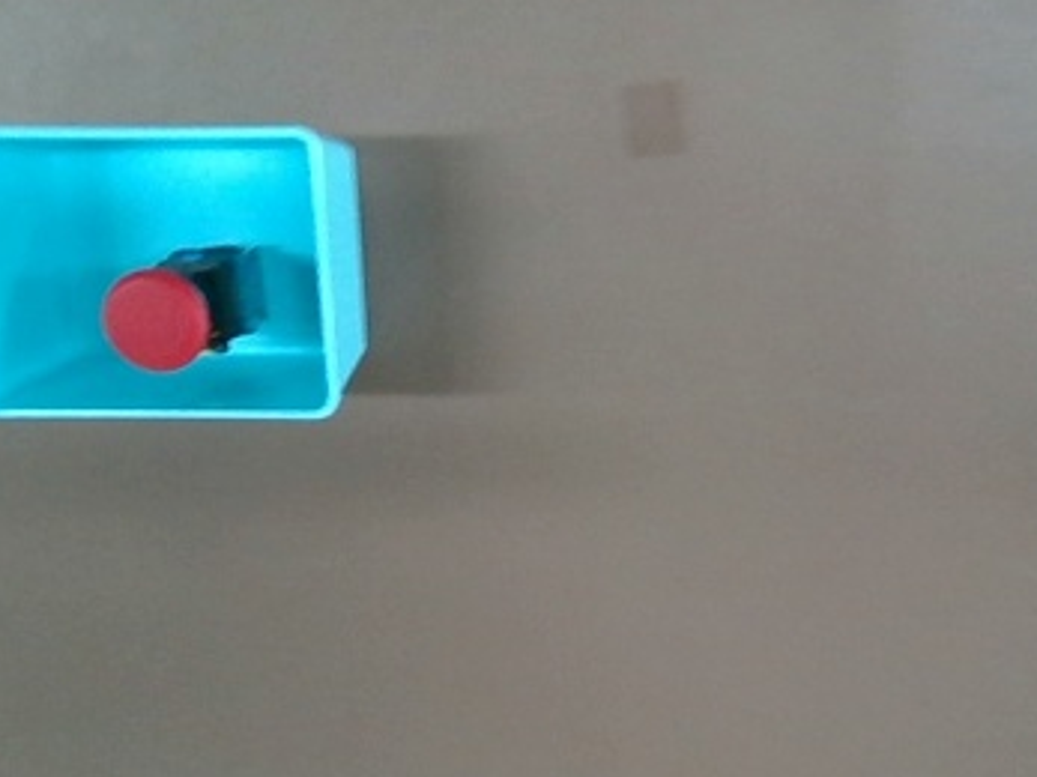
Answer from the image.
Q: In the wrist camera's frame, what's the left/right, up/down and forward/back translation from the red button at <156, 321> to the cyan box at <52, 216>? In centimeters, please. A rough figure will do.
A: left: 7 cm / up: 5 cm / forward: 6 cm
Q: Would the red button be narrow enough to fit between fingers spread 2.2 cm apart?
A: nope
